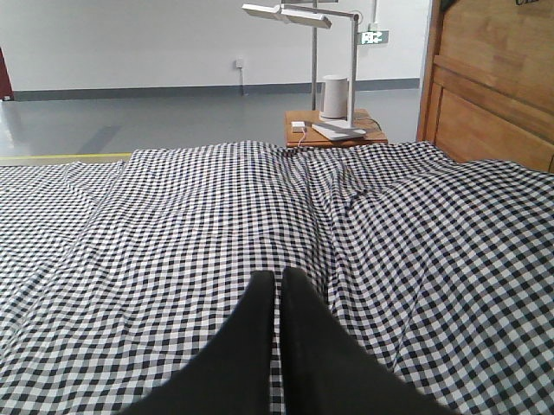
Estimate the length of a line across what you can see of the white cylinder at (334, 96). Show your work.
True size ~ 18.4 cm
Opposite edges: (333, 117), (336, 74)
Size in the image = sqrt((336 - 333)**2 + (117 - 74)**2) = 43 px
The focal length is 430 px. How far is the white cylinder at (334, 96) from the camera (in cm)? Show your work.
Depth = focal length * true size / size in the image = 430 * 18.4 / 43 = 184.0 cm
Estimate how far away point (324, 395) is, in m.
0.062
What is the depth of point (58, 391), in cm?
54.3
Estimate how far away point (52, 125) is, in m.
3.782
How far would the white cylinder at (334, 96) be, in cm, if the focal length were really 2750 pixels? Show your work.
Depth = focal length * true size / size in the image = 2750 * 18.4 / 43 = 1176.7 cm
